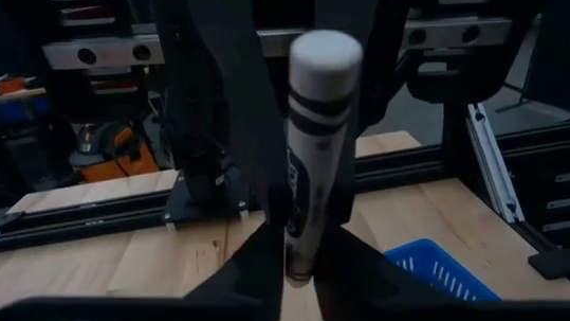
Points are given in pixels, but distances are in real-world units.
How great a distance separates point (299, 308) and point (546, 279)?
232 mm

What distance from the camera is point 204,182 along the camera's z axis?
47.6 cm

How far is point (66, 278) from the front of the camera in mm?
418

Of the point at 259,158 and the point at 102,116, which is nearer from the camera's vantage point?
the point at 259,158

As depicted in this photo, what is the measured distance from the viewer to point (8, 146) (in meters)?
2.289

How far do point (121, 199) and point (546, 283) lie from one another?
557 millimetres

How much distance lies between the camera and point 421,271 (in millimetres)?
318

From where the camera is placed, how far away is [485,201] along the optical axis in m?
0.439

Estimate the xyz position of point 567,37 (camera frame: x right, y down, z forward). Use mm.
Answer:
(1631, -707, 2072)

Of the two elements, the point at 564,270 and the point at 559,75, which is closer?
the point at 564,270

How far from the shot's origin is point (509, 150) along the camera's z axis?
1.596 feet

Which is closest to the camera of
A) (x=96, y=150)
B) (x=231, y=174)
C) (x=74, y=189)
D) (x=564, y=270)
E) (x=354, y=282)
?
(x=354, y=282)

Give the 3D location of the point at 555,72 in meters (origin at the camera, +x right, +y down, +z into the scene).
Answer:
(1.642, -0.531, 2.162)

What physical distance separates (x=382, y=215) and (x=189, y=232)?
10.25 inches

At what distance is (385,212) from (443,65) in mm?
322

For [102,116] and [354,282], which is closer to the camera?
[354,282]

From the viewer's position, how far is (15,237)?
1.598 ft

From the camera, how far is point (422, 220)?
1.390 feet

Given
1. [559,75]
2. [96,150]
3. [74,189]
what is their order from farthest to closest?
[559,75] → [96,150] → [74,189]

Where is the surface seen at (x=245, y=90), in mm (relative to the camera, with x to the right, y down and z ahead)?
(-9, -16, 80)

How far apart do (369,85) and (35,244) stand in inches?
22.31

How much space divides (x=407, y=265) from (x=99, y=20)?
303mm

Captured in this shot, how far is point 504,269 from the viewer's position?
341 millimetres
